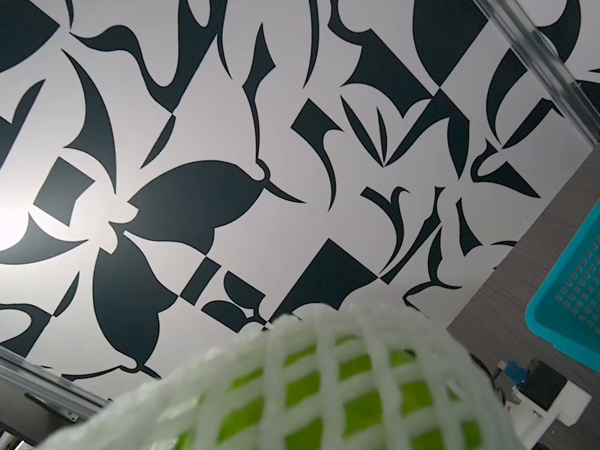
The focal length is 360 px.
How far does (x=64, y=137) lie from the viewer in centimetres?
64.3

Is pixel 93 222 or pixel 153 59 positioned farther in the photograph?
pixel 93 222

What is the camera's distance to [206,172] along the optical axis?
2.189 ft

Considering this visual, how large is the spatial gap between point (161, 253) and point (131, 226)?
0.06 meters

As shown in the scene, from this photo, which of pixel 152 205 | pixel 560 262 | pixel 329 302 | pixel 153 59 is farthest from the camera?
pixel 329 302

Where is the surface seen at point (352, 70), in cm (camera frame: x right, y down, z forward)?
(9.4, -24.1, 63.7)

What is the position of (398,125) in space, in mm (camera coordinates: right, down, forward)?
(182, -167, 661)

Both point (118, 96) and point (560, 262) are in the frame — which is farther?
point (118, 96)

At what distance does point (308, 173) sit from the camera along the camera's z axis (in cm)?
67.5

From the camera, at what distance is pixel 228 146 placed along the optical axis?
658 mm

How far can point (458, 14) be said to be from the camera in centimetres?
62.2

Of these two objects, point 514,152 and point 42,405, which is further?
point 42,405

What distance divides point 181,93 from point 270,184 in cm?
19.1

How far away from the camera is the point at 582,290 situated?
40.8 centimetres

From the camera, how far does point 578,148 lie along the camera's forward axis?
67.8 centimetres

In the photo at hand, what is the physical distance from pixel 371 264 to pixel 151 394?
67.3 cm

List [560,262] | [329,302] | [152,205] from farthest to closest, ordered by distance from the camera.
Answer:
[329,302], [152,205], [560,262]

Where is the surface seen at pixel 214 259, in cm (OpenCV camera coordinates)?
(-15.6, 6.4, 70.5)

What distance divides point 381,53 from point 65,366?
0.80 meters

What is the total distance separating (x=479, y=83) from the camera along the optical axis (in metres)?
0.65

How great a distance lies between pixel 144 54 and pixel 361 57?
1.121 feet

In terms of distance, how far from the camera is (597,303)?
1.336 feet

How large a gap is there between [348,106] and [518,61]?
0.32 metres
